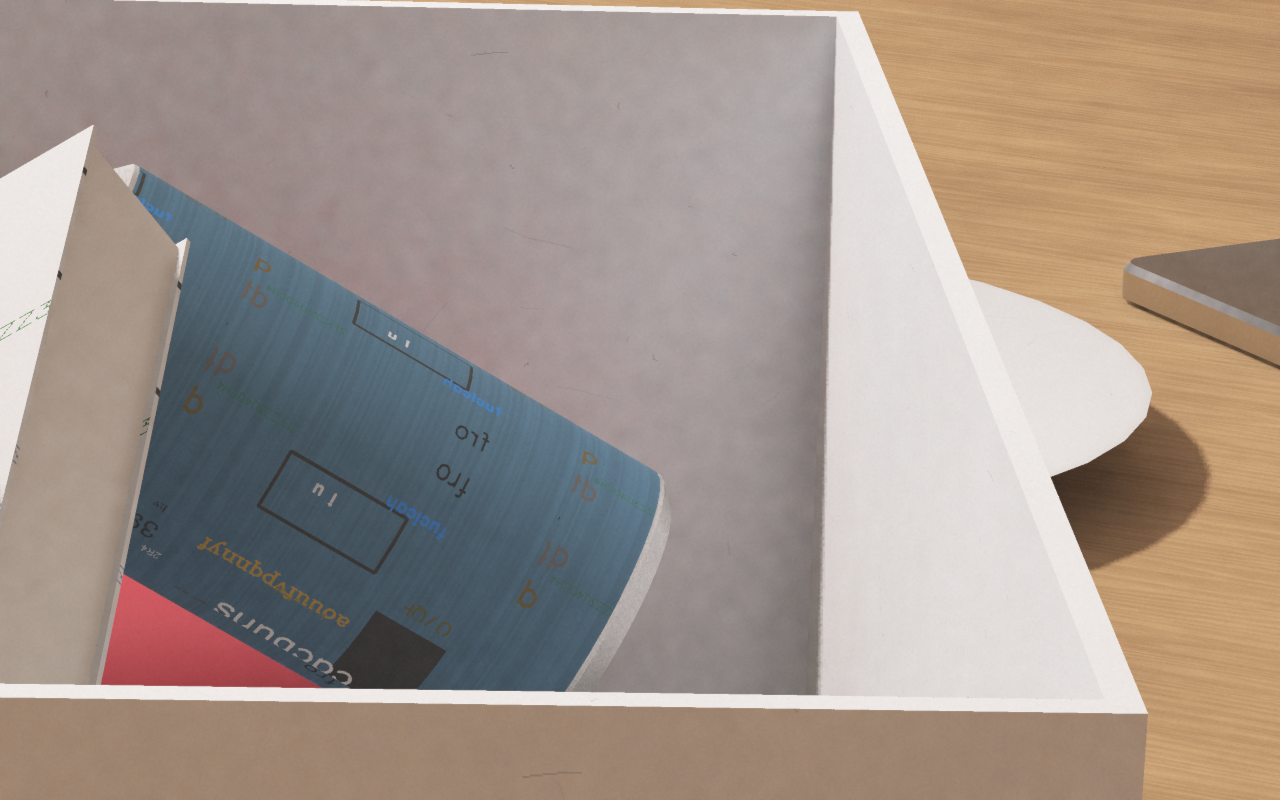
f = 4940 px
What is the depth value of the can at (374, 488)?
Depth: 34.8 in.
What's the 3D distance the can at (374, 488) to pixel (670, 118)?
Roughly 5.9 in in a straight line.
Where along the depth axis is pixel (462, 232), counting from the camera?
Close to 39.7 in.
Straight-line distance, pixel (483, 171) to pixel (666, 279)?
My estimate is 1.7 in.
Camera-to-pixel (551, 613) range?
Its depth is about 35.1 in.
